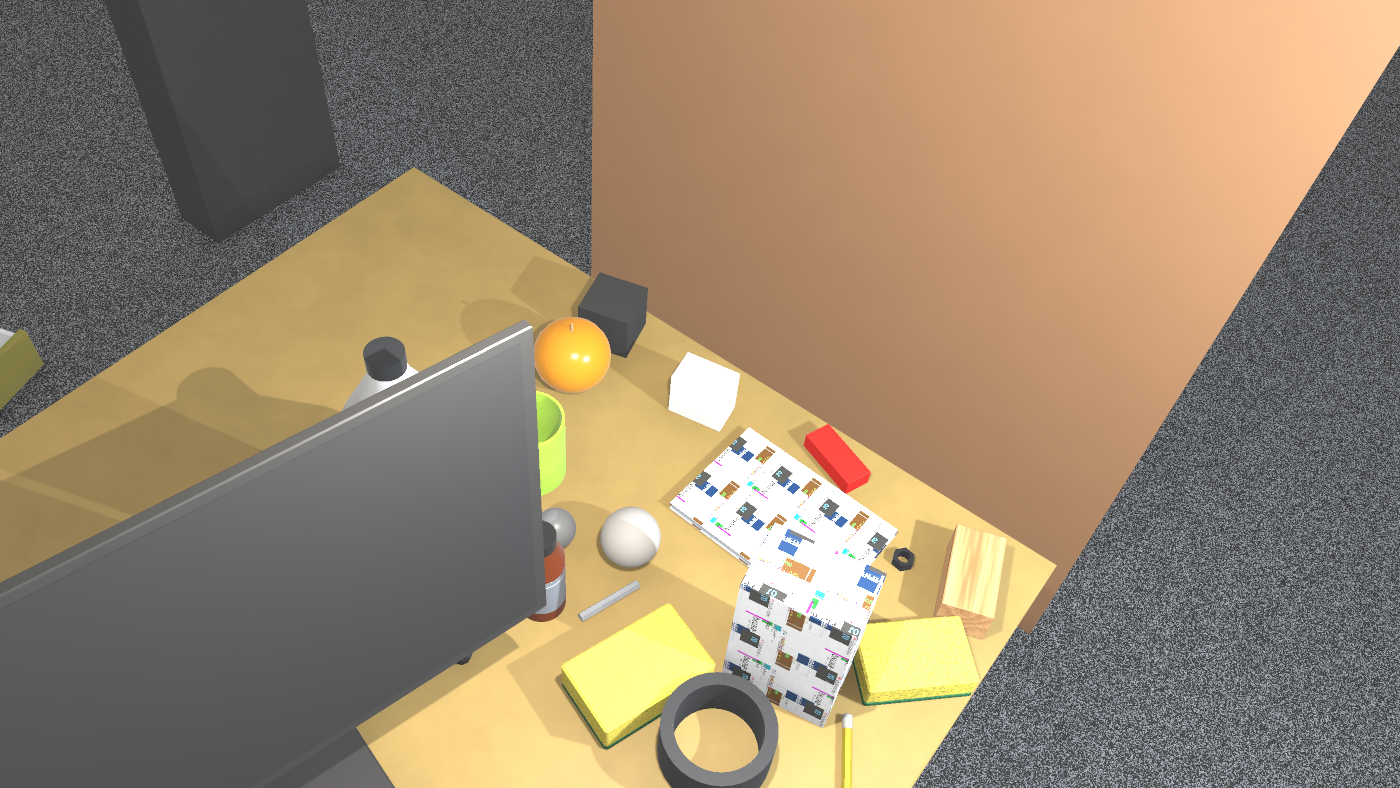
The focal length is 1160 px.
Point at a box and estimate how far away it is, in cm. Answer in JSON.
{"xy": [800, 621], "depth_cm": 91.0}
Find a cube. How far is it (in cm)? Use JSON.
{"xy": [616, 311], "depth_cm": 123.6}
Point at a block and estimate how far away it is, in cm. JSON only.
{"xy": [703, 391], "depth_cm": 118.1}
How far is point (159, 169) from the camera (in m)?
2.36
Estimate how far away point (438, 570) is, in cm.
79.3
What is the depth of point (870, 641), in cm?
104.2
